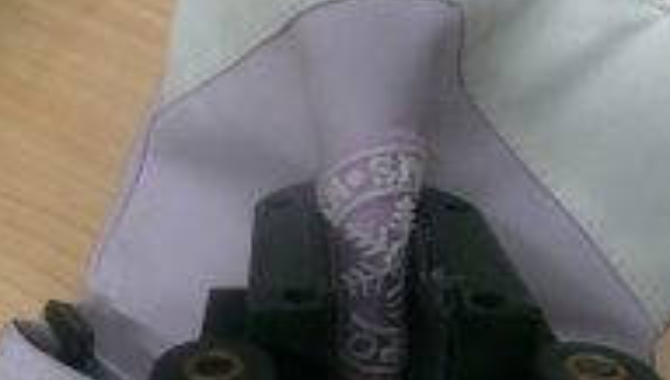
Measured from the camera, the surface at x=308, y=183 is 11.1 centimetres away.
The surface at x=493, y=367 and the surface at x=312, y=169 differ in depth, and the closer of them is the surface at x=493, y=367.
Looking through the camera, the surface at x=493, y=109 is about 10.2 centimetres away.
The range from the camera to the surface at x=249, y=364 is 6.8 centimetres.
